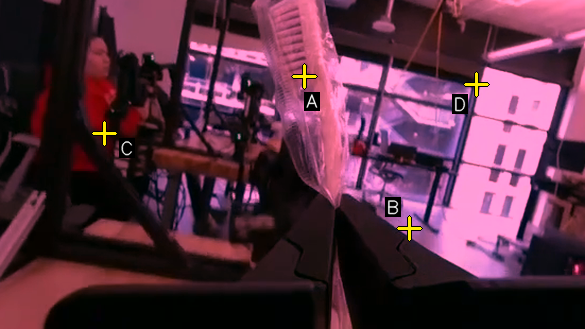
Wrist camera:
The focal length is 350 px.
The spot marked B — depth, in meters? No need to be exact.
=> 3.8 m
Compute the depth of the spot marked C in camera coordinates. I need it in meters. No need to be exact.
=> 1.7 m
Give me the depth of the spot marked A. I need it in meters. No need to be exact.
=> 0.1 m
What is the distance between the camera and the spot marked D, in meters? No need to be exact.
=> 4.4 m
